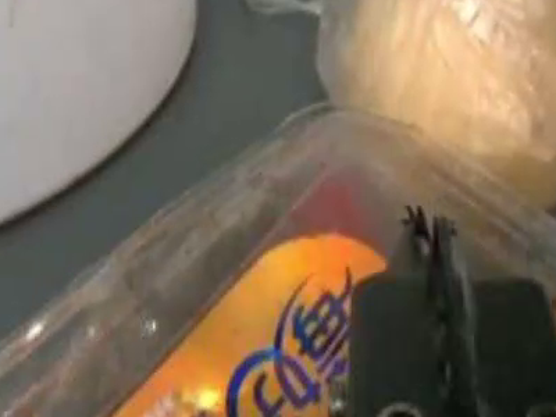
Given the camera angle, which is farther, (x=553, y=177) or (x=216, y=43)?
(x=216, y=43)

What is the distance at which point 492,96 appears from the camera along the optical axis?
0.172 m

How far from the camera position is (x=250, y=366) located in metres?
0.146

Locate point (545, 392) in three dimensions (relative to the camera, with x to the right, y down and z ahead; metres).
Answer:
(0.040, 0.021, 0.096)

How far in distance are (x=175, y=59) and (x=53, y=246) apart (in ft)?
0.244

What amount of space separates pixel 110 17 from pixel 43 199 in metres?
0.048

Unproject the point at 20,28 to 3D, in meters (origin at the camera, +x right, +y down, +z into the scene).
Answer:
(-0.069, -0.037, 0.198)

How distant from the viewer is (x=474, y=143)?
17.5 cm

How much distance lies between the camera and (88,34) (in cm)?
21.5

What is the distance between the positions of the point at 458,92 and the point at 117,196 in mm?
112

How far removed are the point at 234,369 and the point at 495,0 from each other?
9.9 cm

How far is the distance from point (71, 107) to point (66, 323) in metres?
0.057

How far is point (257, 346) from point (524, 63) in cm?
8.9

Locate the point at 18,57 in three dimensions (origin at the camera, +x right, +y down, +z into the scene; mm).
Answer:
(-71, -31, 201)

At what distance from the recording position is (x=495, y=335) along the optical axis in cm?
10.6

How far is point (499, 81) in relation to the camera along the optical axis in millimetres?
172

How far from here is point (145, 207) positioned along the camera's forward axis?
0.220 metres

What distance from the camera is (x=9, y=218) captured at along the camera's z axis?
22.2 centimetres

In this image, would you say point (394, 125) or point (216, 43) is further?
point (216, 43)

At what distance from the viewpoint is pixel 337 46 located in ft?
0.698
